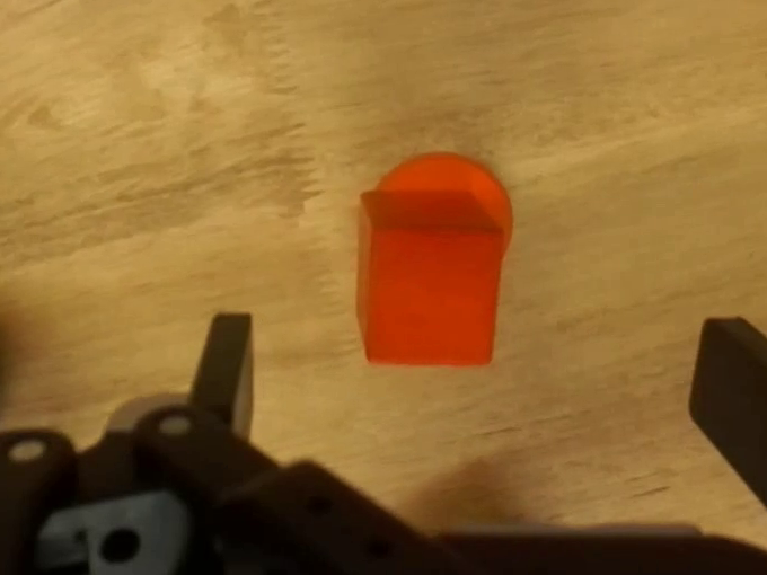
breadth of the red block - 3.0 cm
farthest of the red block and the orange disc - the orange disc
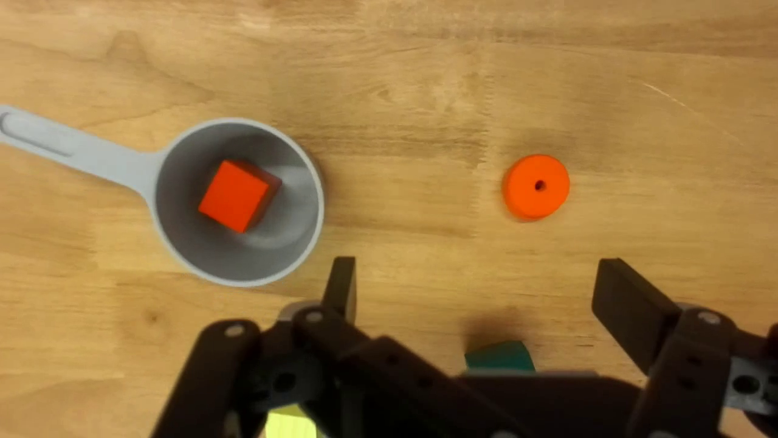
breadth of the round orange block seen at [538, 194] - 4.0 cm
